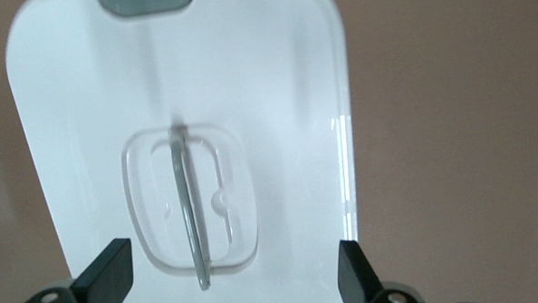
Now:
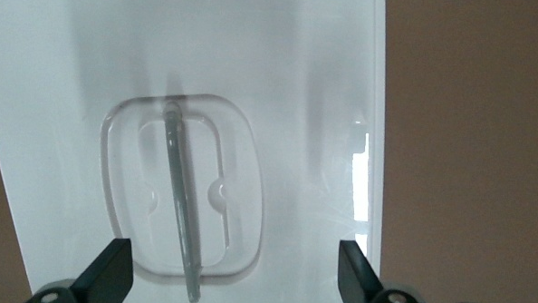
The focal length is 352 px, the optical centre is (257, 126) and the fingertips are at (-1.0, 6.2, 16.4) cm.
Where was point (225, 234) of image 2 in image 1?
[227, 233]
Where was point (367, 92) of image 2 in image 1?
[333, 113]
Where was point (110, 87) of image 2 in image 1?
[124, 121]
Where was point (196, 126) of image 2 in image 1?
[198, 148]
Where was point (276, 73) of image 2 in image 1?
[259, 104]
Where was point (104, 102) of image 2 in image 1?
[121, 133]
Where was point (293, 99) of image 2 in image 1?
[273, 123]
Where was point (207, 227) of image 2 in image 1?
[212, 228]
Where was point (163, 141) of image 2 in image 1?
[170, 162]
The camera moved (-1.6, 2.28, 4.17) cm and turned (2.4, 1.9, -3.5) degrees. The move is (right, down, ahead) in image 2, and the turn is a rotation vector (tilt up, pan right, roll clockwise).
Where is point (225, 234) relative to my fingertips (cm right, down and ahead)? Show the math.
Same point in image 1: (227, 233)
Lens distortion: small
Without the rotation = (227, 233) rotated by (-2.4, -1.9, 3.5) degrees = (208, 247)
Disparity in x = 208 - 225 = -17 px
Pixels from centre = 208 - 257 = -49 px
Depth = (focal length * move right - pixels from centre * move ahead) / disparity = (352 * (-1.6) - (-49) * 4.17) / (-17) = (-563.2 - (-204.33)) / (-17) = -358.87 / (-17) = 21.1 cm
Right of the camera = (x - centre x) * depth / focal length = (225 - 257) * 21.1 / 352 = -1.9 cm
Down from the camera = (y - centre y) * depth / focal length = (234 - 126) * 21.1 / 352 = 6.5 cm
From the fingertips = (right, down, depth) - fingertips = (-1.9, 6.5, 21.1) - (-1.0, 6.2, 16.4) = (-0.9, 0.3, 4.7) cm
Would the fingertips close on that exact spot? no
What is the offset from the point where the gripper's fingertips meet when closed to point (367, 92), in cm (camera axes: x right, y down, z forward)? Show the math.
Same point in image 1: (333, 113)
Lens distortion: small
Without the rotation = (333, 113) rotated by (-2.4, -1.9, 3.5) degrees = (321, 132)
Disparity in x = 321 - 367 = -46 px
Pixels from centre = 321 - 257 = 64 px
Depth = (focal length * move right - pixels from centre * move ahead) / disparity = (352 * (-1.6) - 64 * 4.17) / (-46) = (-563.2 - 266.88) / (-46) = -830.08 / (-46) = 18.0 cm
Right of the camera = (x - centre x) * depth / focal length = (367 - 257) * 18.0 / 352 = 5.6 cm
Down from the camera = (y - centre y) * depth / focal length = (92 - 126) * 18.0 / 352 = -1.7 cm
From the fingertips = (right, down, depth) - fingertips = (5.6, -1.7, 18.0) - (-1.0, 6.2, 16.4) = (6.6, -7.9, 1.6) cm
Would the fingertips close on that exact spot? no
